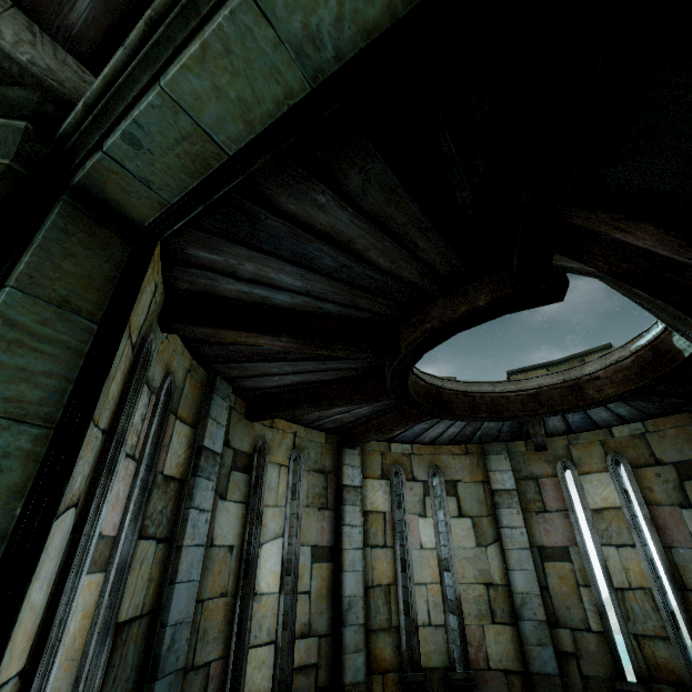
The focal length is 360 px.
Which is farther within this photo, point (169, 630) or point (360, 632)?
point (360, 632)

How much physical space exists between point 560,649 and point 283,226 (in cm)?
840

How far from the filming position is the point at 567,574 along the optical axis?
679 centimetres

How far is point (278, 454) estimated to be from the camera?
6.46 meters

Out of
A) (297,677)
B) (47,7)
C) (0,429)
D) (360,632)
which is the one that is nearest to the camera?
(0,429)

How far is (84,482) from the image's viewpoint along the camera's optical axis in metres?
2.25

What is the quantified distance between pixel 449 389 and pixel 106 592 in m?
4.87

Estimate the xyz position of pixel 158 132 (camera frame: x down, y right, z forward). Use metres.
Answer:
(-0.98, -0.86, 1.61)

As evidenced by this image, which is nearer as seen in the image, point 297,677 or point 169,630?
point 169,630

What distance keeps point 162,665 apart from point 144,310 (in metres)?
3.52

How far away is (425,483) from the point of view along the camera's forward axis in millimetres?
7968

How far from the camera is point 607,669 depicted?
6042mm

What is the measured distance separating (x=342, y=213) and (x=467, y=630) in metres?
7.82

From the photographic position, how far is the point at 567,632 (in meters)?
6.43

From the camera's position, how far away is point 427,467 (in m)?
8.16

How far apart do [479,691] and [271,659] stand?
387 cm

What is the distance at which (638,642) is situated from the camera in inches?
236

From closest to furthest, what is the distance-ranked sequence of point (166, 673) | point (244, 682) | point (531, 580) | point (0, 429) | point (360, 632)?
point (0, 429), point (166, 673), point (244, 682), point (360, 632), point (531, 580)

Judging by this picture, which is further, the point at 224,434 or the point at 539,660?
the point at 539,660

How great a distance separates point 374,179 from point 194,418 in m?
3.74

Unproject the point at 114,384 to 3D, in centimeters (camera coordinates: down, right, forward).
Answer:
(27, -161, 247)

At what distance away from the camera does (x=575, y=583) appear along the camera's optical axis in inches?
263

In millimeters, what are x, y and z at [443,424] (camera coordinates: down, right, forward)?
(1565, 1941, 7101)
